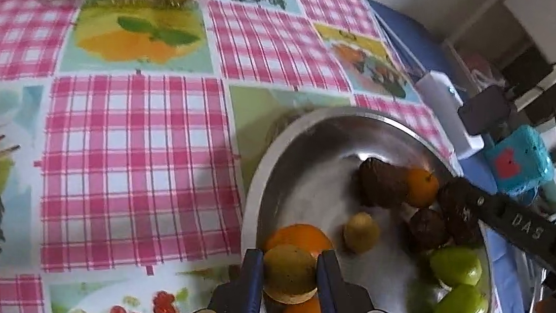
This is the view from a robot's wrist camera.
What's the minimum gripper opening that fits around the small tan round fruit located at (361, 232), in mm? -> Maybe 25 millimeters.
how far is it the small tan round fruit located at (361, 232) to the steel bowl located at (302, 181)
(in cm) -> Best guess: 5.2 centimeters.
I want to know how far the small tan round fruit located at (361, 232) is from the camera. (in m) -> About 0.201 meters from the camera.
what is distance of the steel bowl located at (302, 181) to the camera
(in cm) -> 21.1 centimeters.
